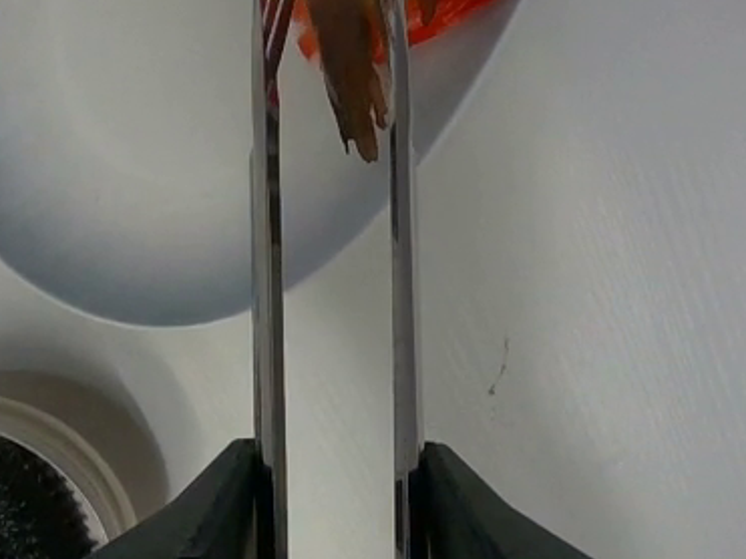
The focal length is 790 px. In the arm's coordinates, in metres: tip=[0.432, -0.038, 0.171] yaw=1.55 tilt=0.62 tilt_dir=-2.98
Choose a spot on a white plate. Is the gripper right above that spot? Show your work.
White plate: at (79, 37)
Spot straight below the gripper: (396, 299)
Gap right in the image ≈ -0.113 m
Gap up in the image ≈ 0.096 m
Image right, in the arm's axes = (cos(yaw), sin(yaw)) = (cos(1.55), sin(1.55)) = (0.021, 1.000)
Image up, in the arm's axes = (-sin(yaw), cos(yaw)) = (-1.000, 0.021)
Move = gap right * image right + gap up * image up = -0.113 * (0.021, 1.000) + 0.096 * (-1.000, 0.021) = (-0.098, -0.111) m
New position = tip + move = (0.432, -0.038) + (-0.098, -0.111) = (0.334, -0.149) m
Distance to move = sqrt((-0.098)^2 + (-0.111)^2) = 0.148 m
Lined up (within 0.02 m)? 0.148 >= 0.02, so no
